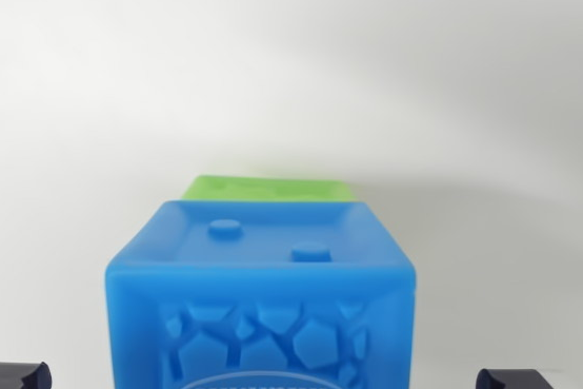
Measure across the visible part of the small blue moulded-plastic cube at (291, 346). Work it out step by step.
Actual size ~ 5.3 cm
Edge pixels: (112, 346), (410, 346)
Size in pixels = 410 - 112 = 298 px
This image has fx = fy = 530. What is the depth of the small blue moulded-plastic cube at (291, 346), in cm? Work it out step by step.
Distance from the camera = focal length * actual size / size in pixels = 530 * 5.3 / 298 = 9.4 cm
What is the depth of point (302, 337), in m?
0.095
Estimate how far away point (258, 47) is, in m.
0.177
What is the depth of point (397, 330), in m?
0.094
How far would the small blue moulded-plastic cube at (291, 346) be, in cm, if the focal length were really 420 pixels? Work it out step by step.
Distance from the camera = focal length * actual size / size in pixels = 420 * 5.3 / 298 = 7.5 cm
